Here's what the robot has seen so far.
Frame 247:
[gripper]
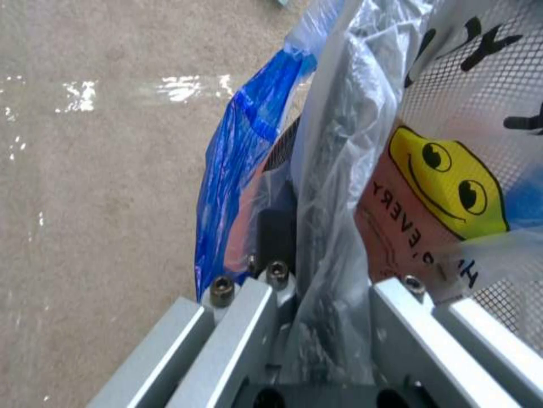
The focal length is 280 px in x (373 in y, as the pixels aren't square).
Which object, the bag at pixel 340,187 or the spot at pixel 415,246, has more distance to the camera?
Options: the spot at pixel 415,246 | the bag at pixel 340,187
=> the spot at pixel 415,246
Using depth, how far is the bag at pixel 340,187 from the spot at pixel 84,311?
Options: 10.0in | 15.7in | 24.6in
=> 15.7in
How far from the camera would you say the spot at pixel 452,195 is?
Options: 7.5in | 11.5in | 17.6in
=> 7.5in
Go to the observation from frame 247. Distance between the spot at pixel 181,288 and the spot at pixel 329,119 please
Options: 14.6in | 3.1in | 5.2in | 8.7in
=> 14.6in
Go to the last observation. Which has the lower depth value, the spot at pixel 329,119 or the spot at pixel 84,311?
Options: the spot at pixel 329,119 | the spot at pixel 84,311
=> the spot at pixel 329,119
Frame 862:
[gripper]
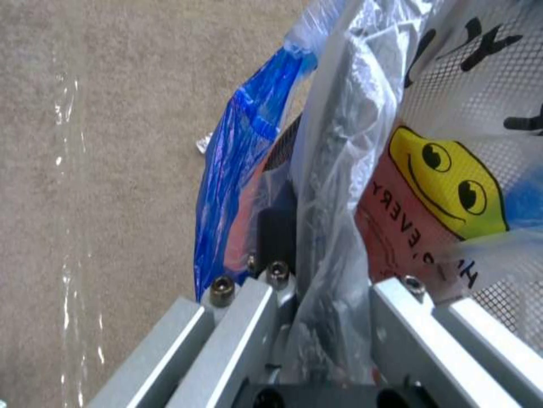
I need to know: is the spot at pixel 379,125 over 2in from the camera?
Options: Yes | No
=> Yes
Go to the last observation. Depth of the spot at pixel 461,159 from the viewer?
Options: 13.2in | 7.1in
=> 7.1in
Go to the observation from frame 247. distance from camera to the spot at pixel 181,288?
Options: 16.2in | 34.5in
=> 16.2in
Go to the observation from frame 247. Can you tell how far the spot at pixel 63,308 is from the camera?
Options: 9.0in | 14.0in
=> 14.0in
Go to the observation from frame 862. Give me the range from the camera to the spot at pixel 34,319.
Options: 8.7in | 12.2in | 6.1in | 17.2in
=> 12.2in
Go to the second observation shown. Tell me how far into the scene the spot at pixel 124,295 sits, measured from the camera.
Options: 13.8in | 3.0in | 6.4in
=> 13.8in
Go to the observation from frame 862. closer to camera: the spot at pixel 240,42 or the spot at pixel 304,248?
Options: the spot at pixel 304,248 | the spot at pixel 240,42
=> the spot at pixel 304,248
